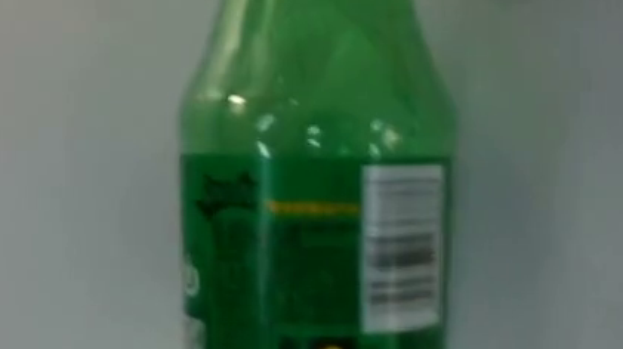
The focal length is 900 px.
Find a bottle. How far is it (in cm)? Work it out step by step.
Position in the image: (318, 119)
Edge pixels: (184, 280), (446, 280)
Size in the image = 446 - 184 = 262 px
True size ≈ 5.8 cm
Depth = focal length * true size / size in the image = 900 * 5.8 / 262 = 19.9 cm
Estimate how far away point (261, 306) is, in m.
0.19
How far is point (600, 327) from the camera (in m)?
0.24
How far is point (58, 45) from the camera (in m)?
0.24
